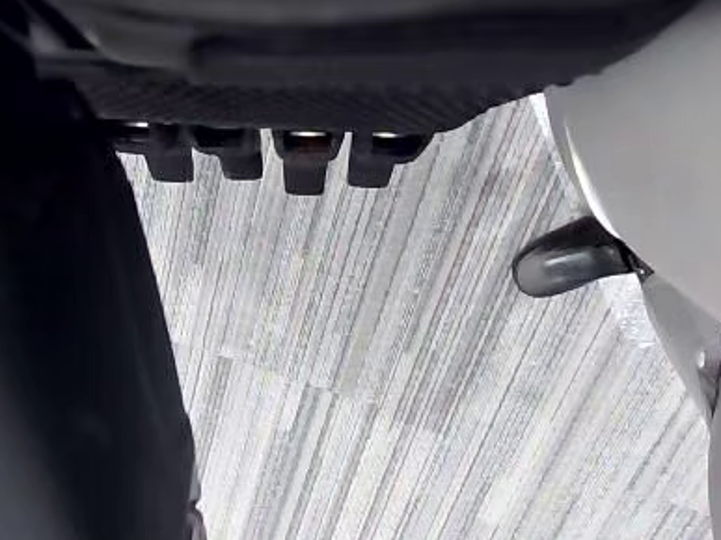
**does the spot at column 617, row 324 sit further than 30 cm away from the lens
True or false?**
True.

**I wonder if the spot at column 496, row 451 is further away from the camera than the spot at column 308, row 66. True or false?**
True.

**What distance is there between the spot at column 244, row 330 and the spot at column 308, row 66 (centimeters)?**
65.5 cm.

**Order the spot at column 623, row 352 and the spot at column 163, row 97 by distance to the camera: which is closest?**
The spot at column 163, row 97.

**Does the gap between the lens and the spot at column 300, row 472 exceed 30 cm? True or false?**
True.

